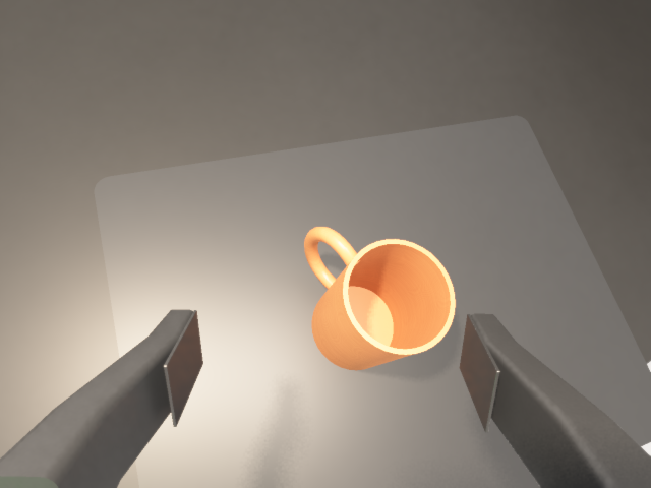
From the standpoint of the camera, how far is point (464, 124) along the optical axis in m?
0.451

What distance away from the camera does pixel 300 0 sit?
1.532 feet

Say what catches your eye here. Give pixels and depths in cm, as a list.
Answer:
- mug (379, 300): 36.3 cm

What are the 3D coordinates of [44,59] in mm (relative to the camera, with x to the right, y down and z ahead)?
(-242, -159, 384)

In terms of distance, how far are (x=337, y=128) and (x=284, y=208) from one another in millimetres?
100

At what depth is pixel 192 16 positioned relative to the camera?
1.416ft

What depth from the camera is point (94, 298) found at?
12.82 inches

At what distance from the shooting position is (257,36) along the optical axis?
1.441 feet

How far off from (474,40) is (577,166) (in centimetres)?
17.8

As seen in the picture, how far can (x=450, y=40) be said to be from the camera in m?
0.491

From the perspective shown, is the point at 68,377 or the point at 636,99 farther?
the point at 636,99

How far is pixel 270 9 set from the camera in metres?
0.454

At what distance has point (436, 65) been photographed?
1.553 ft

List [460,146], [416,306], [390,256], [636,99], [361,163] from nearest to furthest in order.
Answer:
[390,256]
[416,306]
[361,163]
[460,146]
[636,99]

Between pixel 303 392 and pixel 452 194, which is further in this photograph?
pixel 452 194

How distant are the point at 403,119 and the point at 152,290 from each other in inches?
11.03

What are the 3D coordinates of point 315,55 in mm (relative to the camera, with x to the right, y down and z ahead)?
(-10, -188, 445)

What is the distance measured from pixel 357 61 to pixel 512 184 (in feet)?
0.648
